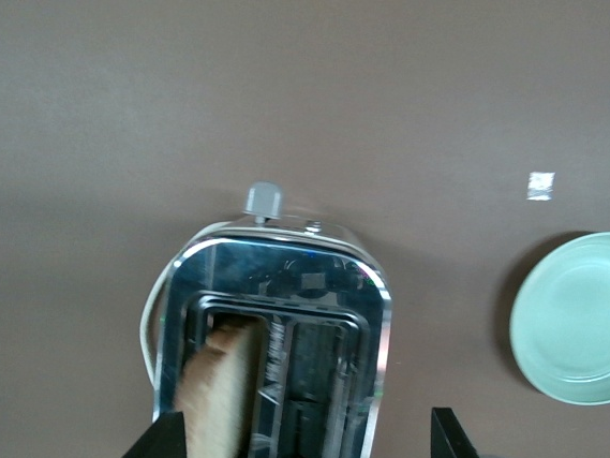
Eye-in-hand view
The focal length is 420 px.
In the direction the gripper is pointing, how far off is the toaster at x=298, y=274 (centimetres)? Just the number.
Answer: 10.5
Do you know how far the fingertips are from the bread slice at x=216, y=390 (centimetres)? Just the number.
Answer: 10.5
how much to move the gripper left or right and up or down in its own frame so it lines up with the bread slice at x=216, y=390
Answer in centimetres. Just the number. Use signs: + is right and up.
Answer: (-6.2, -2.2)
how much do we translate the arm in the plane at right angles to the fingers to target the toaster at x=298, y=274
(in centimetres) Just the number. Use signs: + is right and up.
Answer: (-1.4, 4.6)
